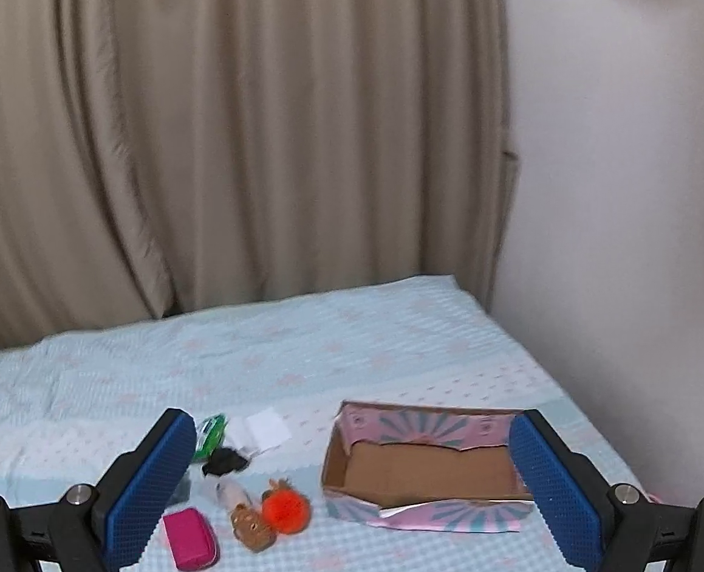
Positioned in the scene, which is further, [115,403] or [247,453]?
[115,403]

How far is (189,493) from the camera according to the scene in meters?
0.544

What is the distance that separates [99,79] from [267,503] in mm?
1015

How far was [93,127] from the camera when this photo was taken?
0.733 metres

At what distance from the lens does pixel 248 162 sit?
988 millimetres

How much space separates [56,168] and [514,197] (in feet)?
4.380

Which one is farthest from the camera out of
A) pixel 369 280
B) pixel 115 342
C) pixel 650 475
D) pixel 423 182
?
pixel 369 280

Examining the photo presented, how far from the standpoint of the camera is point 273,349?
0.898 m

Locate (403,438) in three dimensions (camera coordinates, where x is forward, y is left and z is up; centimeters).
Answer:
(62.1, -9.2, -27.0)

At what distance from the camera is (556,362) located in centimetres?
92.7

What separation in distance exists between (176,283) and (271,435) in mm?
652

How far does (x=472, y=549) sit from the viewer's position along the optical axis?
1.440 feet

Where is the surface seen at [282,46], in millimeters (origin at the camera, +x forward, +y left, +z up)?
(817, 179, 626)

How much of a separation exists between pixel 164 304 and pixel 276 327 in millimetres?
401

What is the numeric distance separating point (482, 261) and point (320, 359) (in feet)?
2.171

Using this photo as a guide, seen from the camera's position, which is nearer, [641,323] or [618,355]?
[641,323]

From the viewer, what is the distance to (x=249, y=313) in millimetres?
969

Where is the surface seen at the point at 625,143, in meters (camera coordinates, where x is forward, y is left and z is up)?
(0.590, -0.575, 0.311)

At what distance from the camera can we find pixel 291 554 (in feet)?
1.494

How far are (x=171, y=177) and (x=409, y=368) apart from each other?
2.725ft

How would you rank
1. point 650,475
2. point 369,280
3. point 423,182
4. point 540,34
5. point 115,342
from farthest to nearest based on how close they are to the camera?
point 369,280, point 423,182, point 115,342, point 540,34, point 650,475

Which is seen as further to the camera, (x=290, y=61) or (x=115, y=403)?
(x=290, y=61)

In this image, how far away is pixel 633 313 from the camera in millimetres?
644
